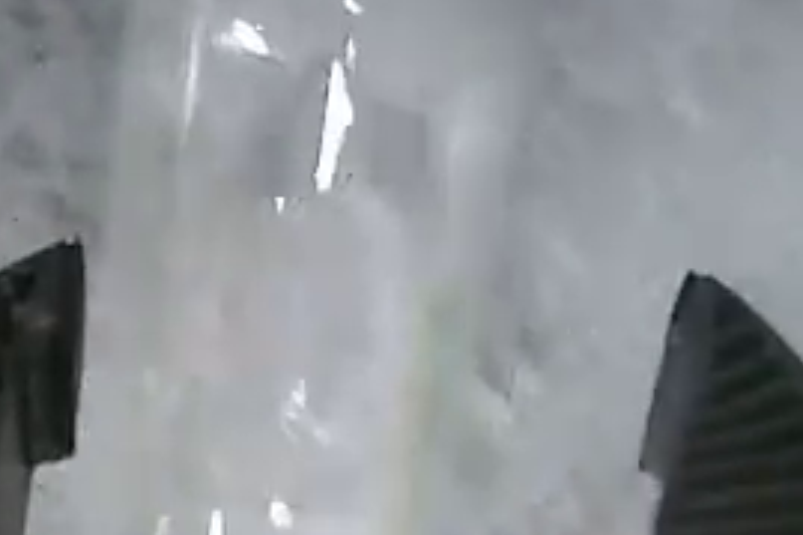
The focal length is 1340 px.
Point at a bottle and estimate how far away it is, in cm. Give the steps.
Position in the image: (300, 243)
Opposite edges: (99, 240), (484, 291)
Span in pixels = sqrt((484 - 99)^2 + (291 - 240)^2) = 388 px
True span ≈ 5.2 cm
Distance from the camera = focal length * true span / span in pixels = 1340 * 5.2 / 388 = 18.0 cm
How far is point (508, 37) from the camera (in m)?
0.169
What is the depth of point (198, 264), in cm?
17.5
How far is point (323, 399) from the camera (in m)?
0.184
